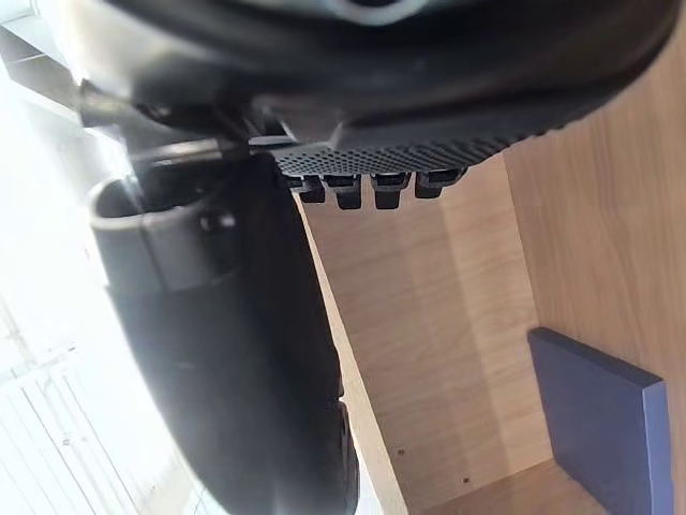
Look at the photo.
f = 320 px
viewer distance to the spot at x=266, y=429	6.0 centimeters.
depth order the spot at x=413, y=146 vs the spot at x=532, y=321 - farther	The spot at x=532, y=321.
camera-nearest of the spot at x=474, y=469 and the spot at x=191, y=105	The spot at x=191, y=105.
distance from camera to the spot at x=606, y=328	33.1 centimeters.
